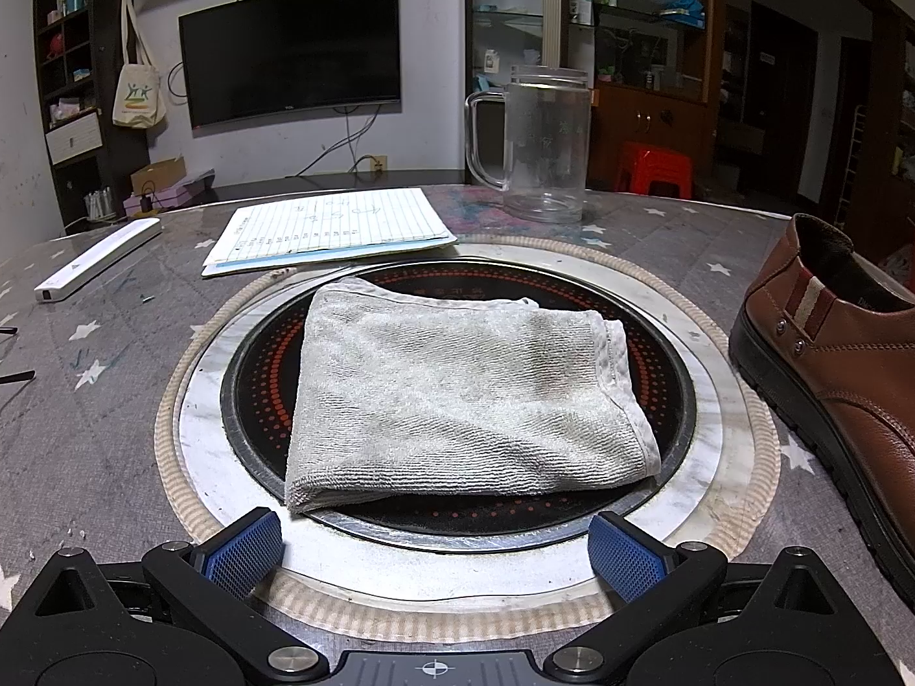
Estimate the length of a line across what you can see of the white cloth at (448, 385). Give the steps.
Actual size ≈ 14.3 cm
Endpoints: (297, 397), (628, 371)
Apparent size = √((628 - 297)² + (397 - 371)²) = 332 px
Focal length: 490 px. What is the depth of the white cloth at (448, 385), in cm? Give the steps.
Distance from the camera = focal length · actual size / apparent size = 490 · 14.3 / 332 = 21.1 cm
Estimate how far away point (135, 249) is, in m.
0.396
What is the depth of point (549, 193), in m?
0.392
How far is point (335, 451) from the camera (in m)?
0.168
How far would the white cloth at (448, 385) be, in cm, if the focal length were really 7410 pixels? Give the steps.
Distance from the camera = focal length · actual size / apparent size = 7410 · 14.3 / 332 = 319.2 cm
